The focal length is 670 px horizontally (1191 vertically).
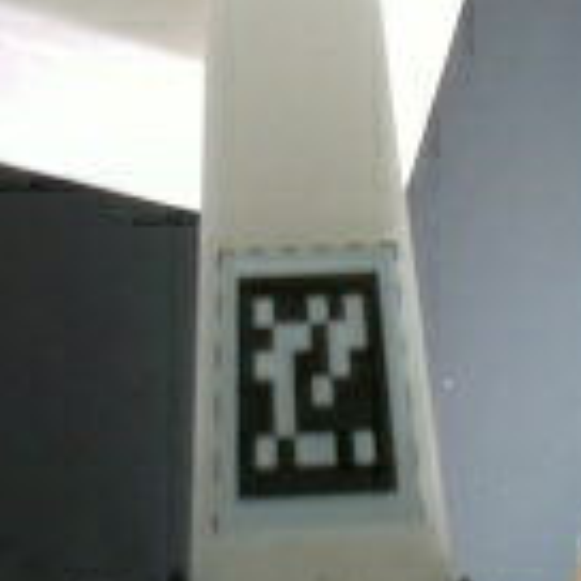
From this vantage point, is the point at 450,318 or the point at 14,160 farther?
the point at 450,318

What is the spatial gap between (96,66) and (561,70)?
0.455 feet

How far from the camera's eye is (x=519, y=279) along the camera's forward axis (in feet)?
0.807

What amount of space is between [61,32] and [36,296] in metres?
0.089

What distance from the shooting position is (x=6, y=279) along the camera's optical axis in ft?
0.736

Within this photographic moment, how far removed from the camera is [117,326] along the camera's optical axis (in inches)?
9.36

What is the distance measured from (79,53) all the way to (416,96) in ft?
0.272

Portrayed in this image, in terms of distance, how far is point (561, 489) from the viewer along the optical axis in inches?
11.99

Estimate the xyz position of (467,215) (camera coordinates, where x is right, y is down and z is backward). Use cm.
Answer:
(6.0, -1.4, -23.1)

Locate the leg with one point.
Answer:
(313, 245)

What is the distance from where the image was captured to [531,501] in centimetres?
30.6

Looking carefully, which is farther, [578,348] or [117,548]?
[117,548]

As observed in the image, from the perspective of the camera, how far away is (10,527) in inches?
11.09

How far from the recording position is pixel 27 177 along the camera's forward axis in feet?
0.681

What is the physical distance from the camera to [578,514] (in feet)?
1.034

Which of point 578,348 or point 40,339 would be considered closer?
point 40,339

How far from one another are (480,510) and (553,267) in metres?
0.087

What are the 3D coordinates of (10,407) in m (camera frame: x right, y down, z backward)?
(-0.105, 0.025, -0.251)
